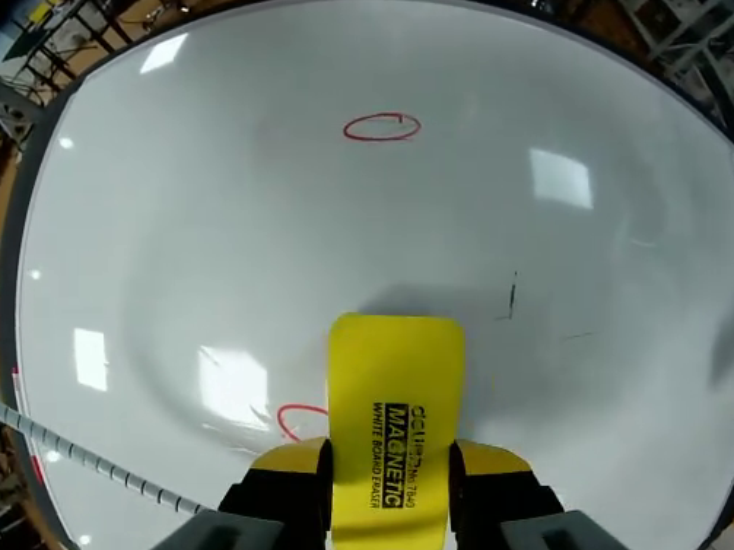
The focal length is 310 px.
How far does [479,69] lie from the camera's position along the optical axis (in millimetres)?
158

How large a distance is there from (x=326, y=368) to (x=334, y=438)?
44 millimetres

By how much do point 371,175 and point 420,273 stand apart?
5.5 cm

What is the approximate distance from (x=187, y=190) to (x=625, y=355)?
0.278 metres

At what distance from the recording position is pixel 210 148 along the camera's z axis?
0.519ft

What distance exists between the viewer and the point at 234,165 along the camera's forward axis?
0.155 m

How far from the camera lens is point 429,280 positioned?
142mm

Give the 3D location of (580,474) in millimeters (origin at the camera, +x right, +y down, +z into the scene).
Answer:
(129, 118, 123)

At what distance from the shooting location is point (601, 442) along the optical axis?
12.5cm

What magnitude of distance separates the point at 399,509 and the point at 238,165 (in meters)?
0.183

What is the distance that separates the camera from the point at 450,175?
149 millimetres

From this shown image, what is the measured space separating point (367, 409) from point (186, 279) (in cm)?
12.0

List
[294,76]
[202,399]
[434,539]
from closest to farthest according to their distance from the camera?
[434,539], [202,399], [294,76]

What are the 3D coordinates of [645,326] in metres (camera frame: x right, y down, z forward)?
(0.175, 0.026, 0.133)

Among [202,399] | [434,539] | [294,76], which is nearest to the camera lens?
[434,539]

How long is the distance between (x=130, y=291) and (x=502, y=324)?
21.4 cm

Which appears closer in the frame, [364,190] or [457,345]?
[457,345]

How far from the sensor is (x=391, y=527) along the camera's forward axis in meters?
0.090

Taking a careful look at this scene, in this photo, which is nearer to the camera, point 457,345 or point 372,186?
point 457,345

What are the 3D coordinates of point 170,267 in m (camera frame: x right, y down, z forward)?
(-0.112, -0.007, 0.150)

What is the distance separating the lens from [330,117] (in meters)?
0.156

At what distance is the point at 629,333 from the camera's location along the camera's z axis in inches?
5.24
